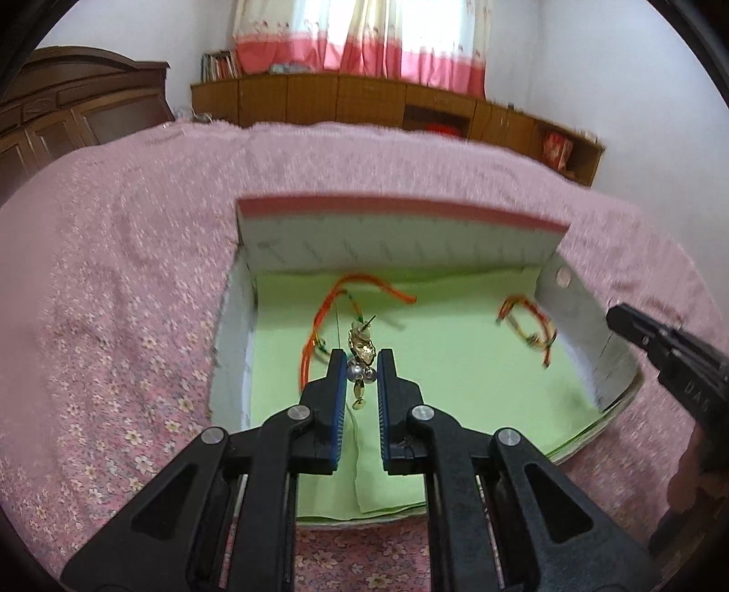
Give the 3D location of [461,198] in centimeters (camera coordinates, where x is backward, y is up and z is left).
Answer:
(-38.7, 14.0, -15.3)

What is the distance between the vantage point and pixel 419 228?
188 millimetres

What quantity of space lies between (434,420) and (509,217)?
178 mm

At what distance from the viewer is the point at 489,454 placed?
6.0 cm

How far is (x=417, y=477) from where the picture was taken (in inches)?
4.89

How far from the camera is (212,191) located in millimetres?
336

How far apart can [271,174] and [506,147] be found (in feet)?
7.367

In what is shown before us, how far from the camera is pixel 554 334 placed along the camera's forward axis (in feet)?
0.673

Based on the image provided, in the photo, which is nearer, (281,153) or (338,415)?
(338,415)

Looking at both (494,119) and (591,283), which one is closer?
(591,283)

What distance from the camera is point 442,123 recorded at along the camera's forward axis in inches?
76.35

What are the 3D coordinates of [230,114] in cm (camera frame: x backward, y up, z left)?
(-161.0, 131.2, 96.0)

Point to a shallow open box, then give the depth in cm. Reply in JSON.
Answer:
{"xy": [401, 237], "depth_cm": 19.1}

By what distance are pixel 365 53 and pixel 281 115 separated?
90.0 cm

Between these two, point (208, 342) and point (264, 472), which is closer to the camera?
point (264, 472)

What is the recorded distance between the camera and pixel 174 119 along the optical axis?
1072 millimetres

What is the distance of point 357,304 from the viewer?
8.09 inches

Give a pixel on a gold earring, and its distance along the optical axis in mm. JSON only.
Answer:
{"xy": [362, 349], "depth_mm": 122}

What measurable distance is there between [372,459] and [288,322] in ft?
0.356
